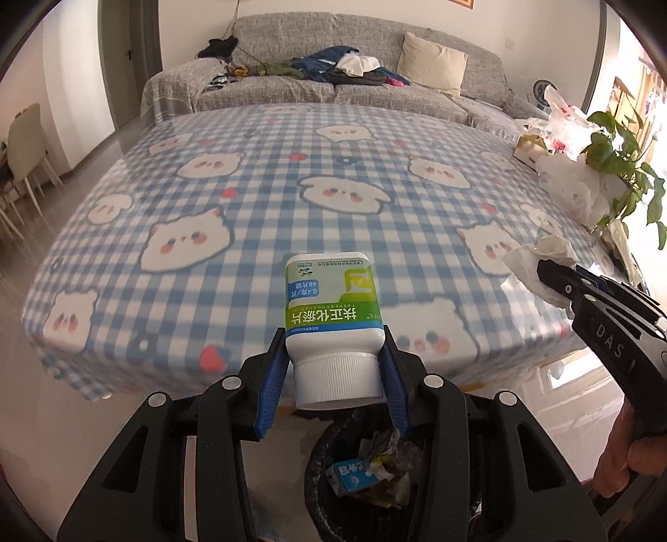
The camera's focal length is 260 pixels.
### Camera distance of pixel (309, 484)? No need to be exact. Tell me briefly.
10 inches, roughly.

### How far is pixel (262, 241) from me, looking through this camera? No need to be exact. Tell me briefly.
Estimated at 9 inches.

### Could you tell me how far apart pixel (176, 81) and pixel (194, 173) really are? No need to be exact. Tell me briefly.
Close to 37 inches.

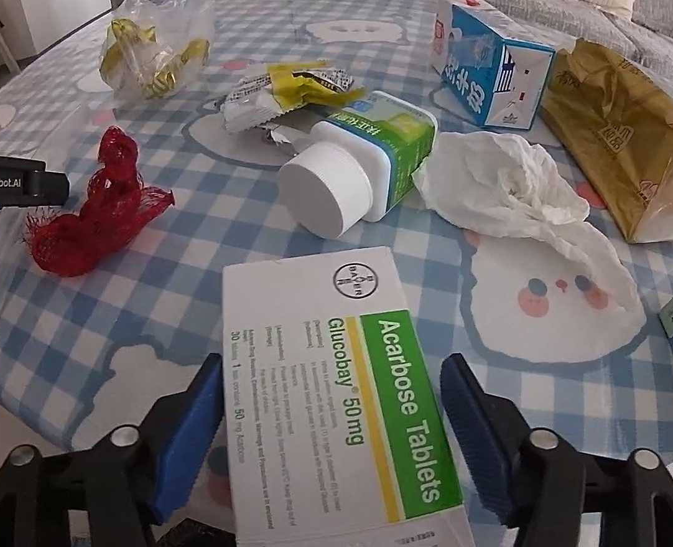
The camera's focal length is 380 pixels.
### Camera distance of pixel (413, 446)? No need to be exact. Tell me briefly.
4 inches, roughly.

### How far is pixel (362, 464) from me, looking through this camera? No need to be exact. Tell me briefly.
Estimated at 4 inches.

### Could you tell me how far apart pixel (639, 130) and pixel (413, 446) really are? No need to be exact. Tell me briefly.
Close to 9 inches.

